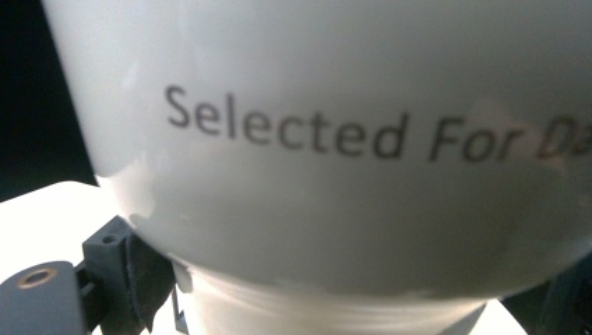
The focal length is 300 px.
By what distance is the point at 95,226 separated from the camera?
46.7 centimetres

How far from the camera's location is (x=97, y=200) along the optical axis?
21.24 inches

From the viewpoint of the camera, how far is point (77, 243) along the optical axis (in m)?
0.427

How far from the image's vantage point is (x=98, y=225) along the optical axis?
0.470 meters

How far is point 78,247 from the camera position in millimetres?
418

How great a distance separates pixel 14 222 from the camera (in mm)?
463

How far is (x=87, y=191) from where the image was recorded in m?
0.565

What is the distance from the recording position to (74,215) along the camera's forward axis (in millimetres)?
489

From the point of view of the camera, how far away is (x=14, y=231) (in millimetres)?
444
